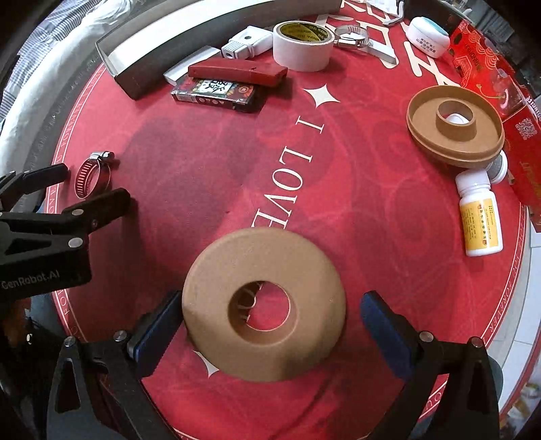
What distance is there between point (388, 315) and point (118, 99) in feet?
0.880

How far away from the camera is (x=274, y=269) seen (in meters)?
0.096

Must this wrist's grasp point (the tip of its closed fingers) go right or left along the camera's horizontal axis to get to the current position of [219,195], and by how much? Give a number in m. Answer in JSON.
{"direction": "left", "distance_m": 0.032}

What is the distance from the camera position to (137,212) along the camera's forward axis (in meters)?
0.116

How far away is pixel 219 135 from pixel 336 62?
0.125m

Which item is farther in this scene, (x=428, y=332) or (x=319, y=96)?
(x=319, y=96)

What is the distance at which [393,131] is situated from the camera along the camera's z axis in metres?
0.123

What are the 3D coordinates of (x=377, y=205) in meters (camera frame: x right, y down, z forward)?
(0.065, -0.016, 0.116)

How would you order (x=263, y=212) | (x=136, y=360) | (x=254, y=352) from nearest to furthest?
(x=136, y=360)
(x=254, y=352)
(x=263, y=212)

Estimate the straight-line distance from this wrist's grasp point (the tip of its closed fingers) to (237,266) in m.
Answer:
0.042

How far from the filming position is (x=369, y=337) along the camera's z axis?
10.6cm

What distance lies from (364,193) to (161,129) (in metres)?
0.147

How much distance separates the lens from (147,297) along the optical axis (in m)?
0.109

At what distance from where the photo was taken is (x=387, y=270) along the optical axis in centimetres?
11.1

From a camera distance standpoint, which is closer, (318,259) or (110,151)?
(318,259)

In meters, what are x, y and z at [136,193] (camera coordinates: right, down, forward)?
(-0.092, -0.026, 0.118)

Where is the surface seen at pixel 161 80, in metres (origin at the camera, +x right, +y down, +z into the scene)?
(-0.099, -0.135, 0.130)

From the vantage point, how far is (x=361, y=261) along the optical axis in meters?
0.112

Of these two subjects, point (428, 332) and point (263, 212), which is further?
point (263, 212)

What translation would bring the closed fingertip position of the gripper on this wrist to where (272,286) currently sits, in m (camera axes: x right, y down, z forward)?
(-0.001, -0.007, -0.019)

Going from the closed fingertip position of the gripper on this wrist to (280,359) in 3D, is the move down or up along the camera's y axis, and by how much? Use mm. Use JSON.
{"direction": "down", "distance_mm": 28}

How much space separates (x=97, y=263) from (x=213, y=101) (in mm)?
143

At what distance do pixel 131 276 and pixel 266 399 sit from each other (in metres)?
0.118

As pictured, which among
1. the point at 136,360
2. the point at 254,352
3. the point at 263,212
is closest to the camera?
the point at 136,360

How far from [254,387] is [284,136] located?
0.519 ft

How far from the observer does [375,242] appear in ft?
0.372

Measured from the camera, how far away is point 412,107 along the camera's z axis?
0.117 metres
